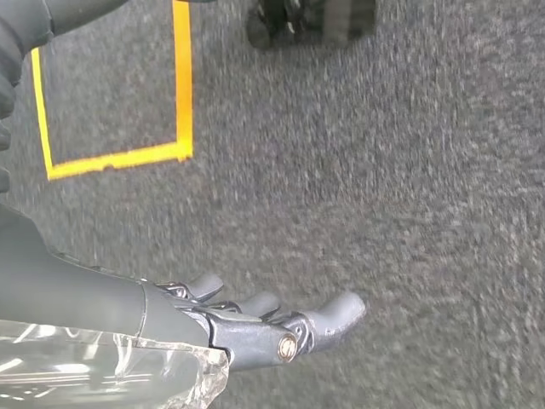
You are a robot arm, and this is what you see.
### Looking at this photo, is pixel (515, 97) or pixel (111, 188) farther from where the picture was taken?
Probably pixel (111, 188).

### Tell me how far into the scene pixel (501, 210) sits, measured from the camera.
Pixel (501, 210) sits about 16.3 inches away.

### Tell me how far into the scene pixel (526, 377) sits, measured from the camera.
Looks like 16.3 inches.

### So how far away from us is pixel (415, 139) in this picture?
Depth: 17.7 inches.

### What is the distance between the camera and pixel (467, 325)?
About 17.2 inches.

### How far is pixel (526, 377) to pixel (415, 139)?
It's about 11.7 inches.

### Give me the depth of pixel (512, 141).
16.1 inches or so.

